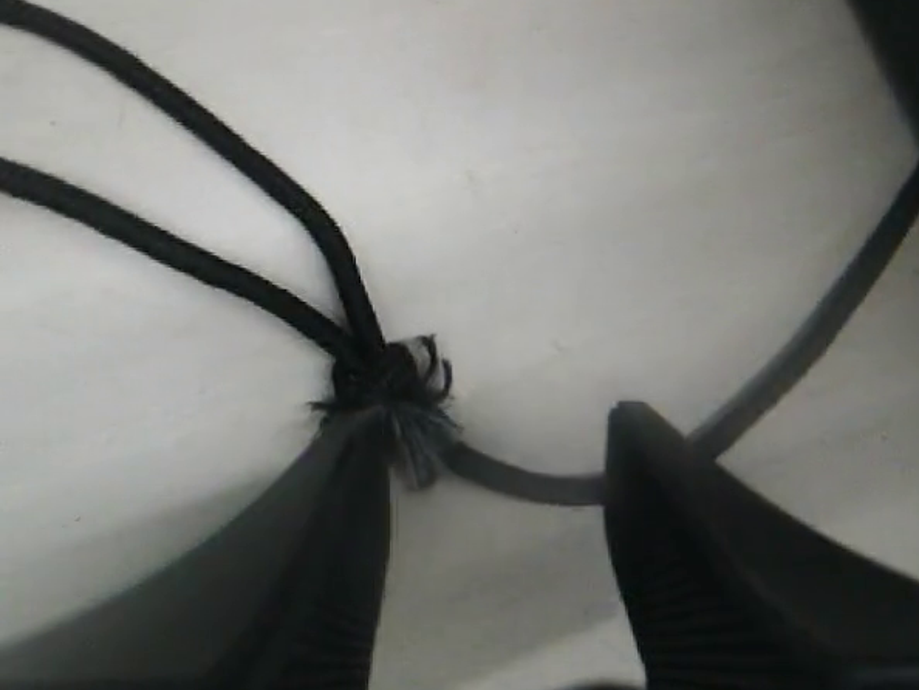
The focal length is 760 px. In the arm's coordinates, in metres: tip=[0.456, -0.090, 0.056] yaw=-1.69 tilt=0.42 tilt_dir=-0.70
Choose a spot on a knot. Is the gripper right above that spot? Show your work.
Knot: at (395, 384)
Spot straight below the gripper: (429, 419)
Error right in the picture ≈ -0.009 m
Error up in the picture ≈ 0.009 m
Picture right, in the arm's axes = (cos(yaw), sin(yaw)) = (cos(-1.69), sin(-1.69)) = (-0.119, -0.993)
Picture up, in the arm's axes = (-sin(yaw), cos(yaw)) = (0.993, -0.119)
Move = error right * picture right + error up * picture up = -0.009 * (-0.119, -0.993) + 0.009 * (0.993, -0.119) = (0.010, 0.008) m
Target = tip + move = (0.456, -0.090) + (0.010, 0.008) = (0.466, -0.082) m
Distance to move = sqrt(0.010^2 + 0.008^2) = 0.013 m
Lined up (within 0.02 m)? 0.013 < 0.02, so yes
